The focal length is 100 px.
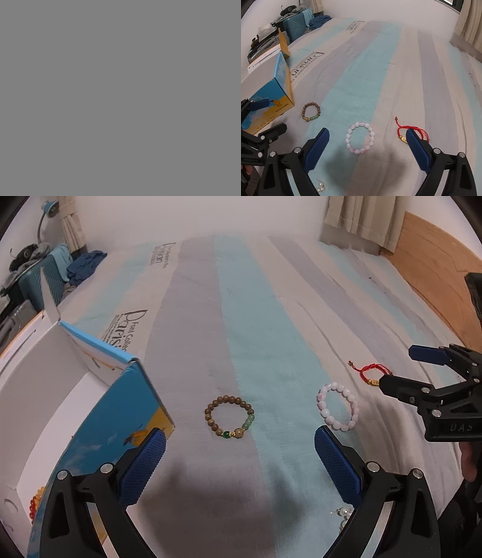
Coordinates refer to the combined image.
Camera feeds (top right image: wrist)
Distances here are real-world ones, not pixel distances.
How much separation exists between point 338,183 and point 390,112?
0.216m

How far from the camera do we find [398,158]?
184 millimetres

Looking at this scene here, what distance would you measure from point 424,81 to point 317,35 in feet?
2.733

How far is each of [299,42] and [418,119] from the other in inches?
35.52

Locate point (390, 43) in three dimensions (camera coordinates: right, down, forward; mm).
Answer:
(164, -325, 525)

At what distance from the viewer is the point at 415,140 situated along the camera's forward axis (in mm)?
80

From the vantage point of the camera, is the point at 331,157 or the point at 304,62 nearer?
the point at 331,157

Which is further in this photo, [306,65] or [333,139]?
[306,65]

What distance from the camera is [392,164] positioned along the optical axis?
6.93 inches

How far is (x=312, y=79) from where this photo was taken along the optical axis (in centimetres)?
34.2

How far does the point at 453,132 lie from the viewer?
0.202 m

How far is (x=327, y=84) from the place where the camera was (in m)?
0.326

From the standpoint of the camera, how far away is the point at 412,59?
0.435 meters

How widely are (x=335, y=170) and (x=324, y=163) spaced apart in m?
0.030

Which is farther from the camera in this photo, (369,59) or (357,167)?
(369,59)

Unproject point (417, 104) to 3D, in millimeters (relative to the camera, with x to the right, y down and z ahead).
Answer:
(168, 19, 273)

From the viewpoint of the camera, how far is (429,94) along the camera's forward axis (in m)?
0.301
